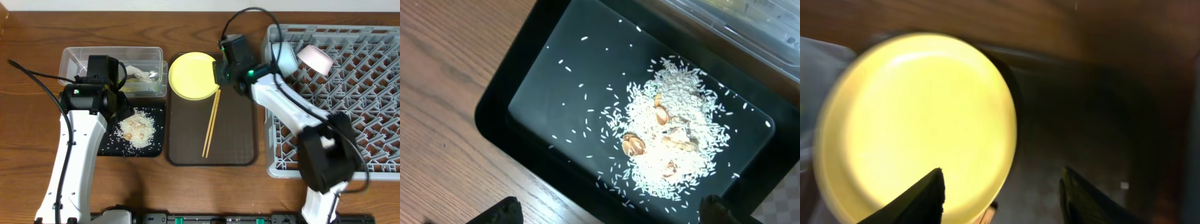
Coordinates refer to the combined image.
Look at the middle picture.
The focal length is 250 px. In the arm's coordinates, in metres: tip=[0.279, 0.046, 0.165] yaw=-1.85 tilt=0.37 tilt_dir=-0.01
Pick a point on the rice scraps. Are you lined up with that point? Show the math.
Rice scraps: pixel (668, 136)
Going straight down, the gripper lands at: (624, 138)
Offset right in the picture ~ 0.046 m
Offset up in the picture ~ 0.004 m
Picture right, in the arm's axes = (cos(yaw), sin(yaw)) = (cos(-1.85), sin(-1.85)) = (-0.276, -0.961)
Picture up, in the arm's axes = (-sin(yaw), cos(yaw)) = (0.961, -0.276)
Move = offset right * picture right + offset up * picture up = 0.046 * (-0.276, -0.961) + 0.004 * (0.961, -0.276) = (-0.009, -0.045) m
Target = tip + move = (0.279, 0.046) + (-0.009, -0.045) = (0.270, 0.001) m
Length of the move = sqrt((-0.009)**2 + (-0.045)**2) = 0.046 m
Lined up (within 0.02 m)? 0.046 >= 0.02, so no
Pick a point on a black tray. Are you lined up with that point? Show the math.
Black tray: pixel (515, 114)
Going straight down, the gripper lands at: (624, 138)
Offset right in the picture ~ -0.125 m
Offset up in the picture ~ 0.022 m
Picture right, in the arm's axes = (cos(yaw), sin(yaw)) = (cos(-1.85), sin(-1.85)) = (-0.276, -0.961)
Picture up, in the arm's axes = (-sin(yaw), cos(yaw)) = (0.961, -0.276)
Move = offset right * picture right + offset up * picture up = -0.125 * (-0.276, -0.961) + 0.022 * (0.961, -0.276) = (0.056, 0.114) m
Target = tip + move = (0.279, 0.046) + (0.056, 0.114) = (0.335, 0.160) m
Length of the move = sqrt(0.056**2 + 0.114**2) = 0.127 m
Lined up (within 0.02 m)? 0.127 >= 0.02, so no
